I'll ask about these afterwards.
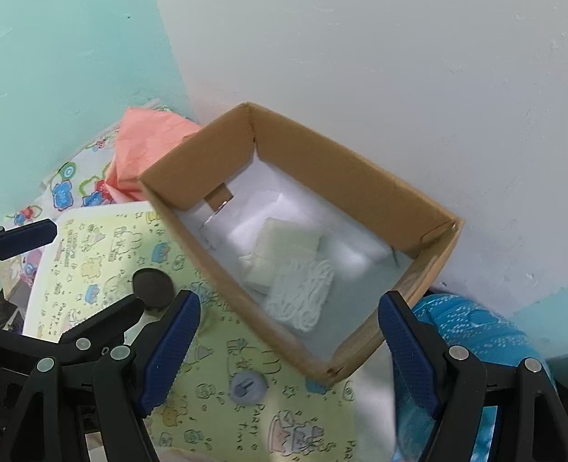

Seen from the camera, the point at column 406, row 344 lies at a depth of 0.083 metres.
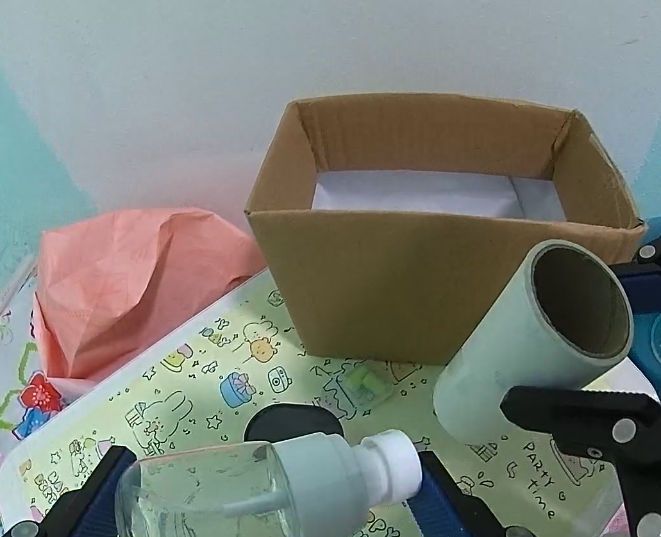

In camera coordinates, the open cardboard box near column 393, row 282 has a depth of 0.225 metres.
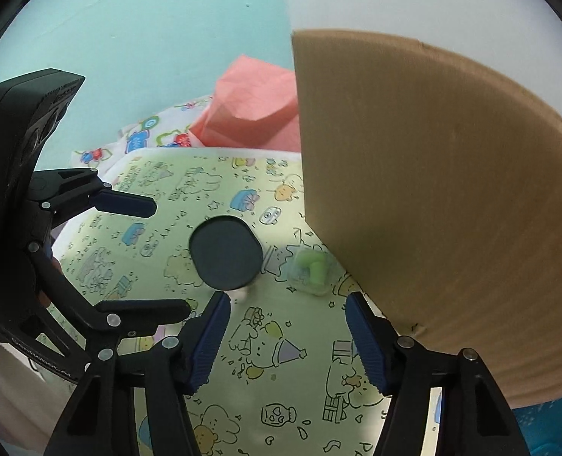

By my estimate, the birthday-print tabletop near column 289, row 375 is 0.141 metres from the camera.
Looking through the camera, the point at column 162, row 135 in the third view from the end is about 0.404 metres away.
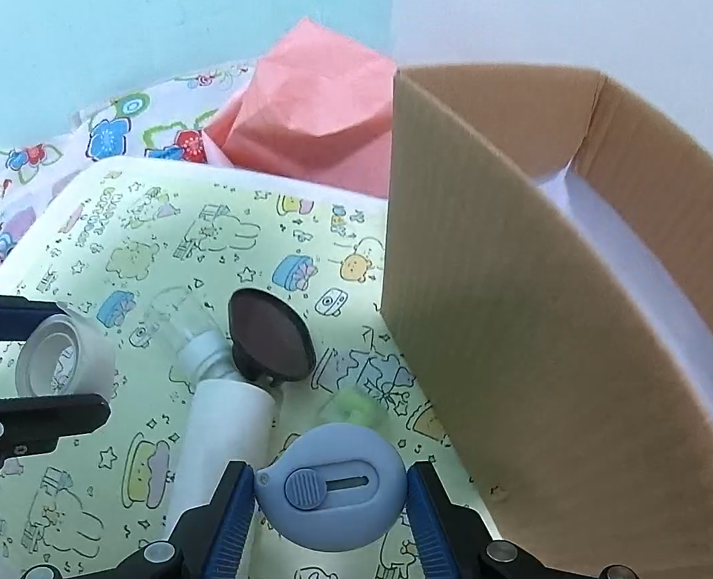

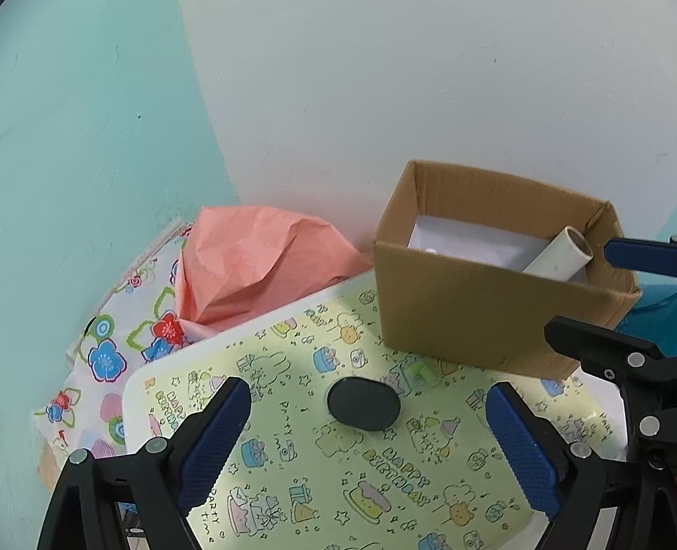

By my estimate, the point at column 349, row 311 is 0.381 metres from the camera.
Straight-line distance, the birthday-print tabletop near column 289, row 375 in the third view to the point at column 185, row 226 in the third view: 0.178 metres.
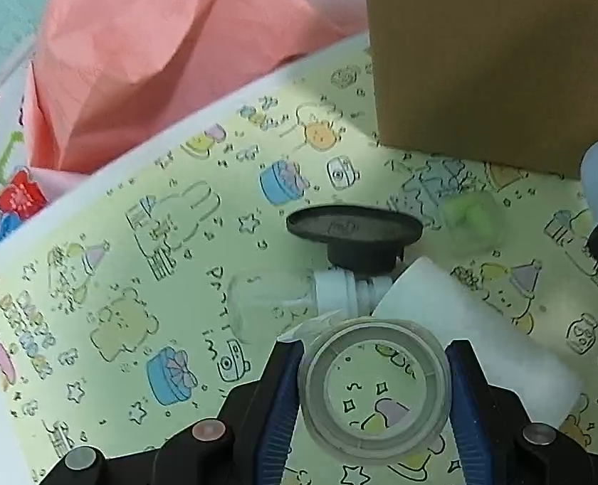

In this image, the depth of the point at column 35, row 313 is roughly 0.259 metres.
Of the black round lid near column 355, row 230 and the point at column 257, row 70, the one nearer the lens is the black round lid near column 355, row 230.
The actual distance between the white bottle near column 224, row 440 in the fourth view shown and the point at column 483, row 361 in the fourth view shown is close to 0.130 metres.
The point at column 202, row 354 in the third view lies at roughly 0.072 metres from the camera.
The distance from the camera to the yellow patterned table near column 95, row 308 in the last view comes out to 0.253 metres.
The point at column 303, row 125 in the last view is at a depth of 0.282 metres.
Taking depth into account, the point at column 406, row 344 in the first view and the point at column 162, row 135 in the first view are 0.441 metres apart.
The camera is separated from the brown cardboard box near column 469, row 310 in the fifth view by 0.244 metres.
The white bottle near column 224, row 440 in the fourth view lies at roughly 0.190 metres from the camera.
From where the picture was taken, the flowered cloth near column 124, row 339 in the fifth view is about 0.413 metres away.
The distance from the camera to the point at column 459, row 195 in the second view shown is 0.321 metres.
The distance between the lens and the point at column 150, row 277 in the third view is 0.192 metres.
